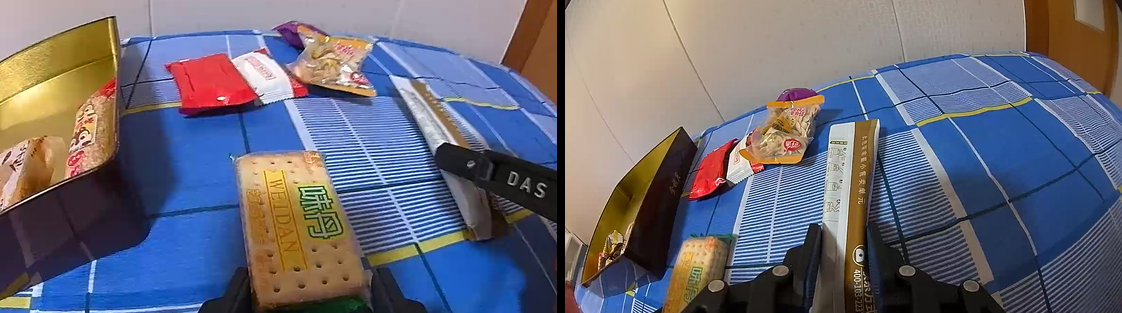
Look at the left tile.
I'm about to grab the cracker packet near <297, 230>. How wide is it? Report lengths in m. Around 0.047 meters
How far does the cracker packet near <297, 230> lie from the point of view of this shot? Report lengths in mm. Around 125 millimeters
